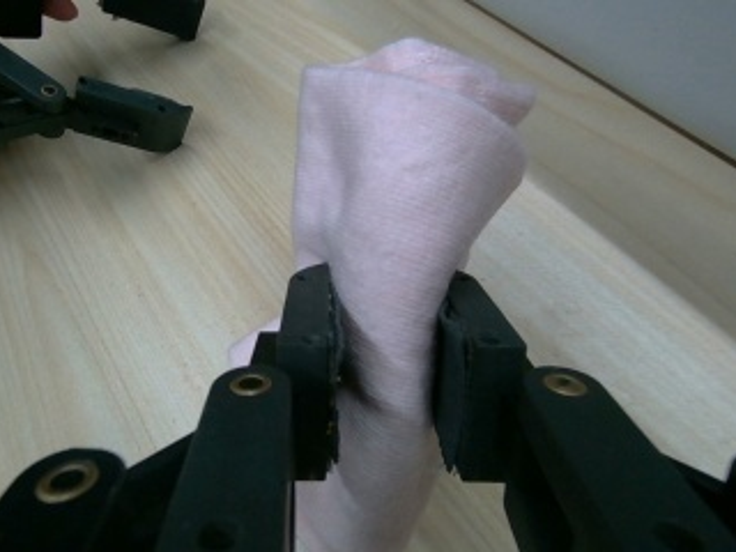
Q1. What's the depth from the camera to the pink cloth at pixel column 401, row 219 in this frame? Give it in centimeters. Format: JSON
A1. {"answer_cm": 8.2}

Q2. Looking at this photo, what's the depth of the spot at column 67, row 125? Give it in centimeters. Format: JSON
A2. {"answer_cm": 16.9}

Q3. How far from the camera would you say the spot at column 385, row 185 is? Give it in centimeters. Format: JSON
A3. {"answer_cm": 8.2}

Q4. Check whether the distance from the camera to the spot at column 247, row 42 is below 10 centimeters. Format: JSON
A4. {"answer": false}

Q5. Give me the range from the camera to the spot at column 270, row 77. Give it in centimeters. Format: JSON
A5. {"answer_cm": 20.6}

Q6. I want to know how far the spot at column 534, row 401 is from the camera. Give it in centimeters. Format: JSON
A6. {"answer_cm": 6.6}

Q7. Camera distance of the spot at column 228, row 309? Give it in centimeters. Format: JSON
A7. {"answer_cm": 16.4}

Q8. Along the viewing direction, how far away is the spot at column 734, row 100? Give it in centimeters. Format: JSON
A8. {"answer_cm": 13.5}

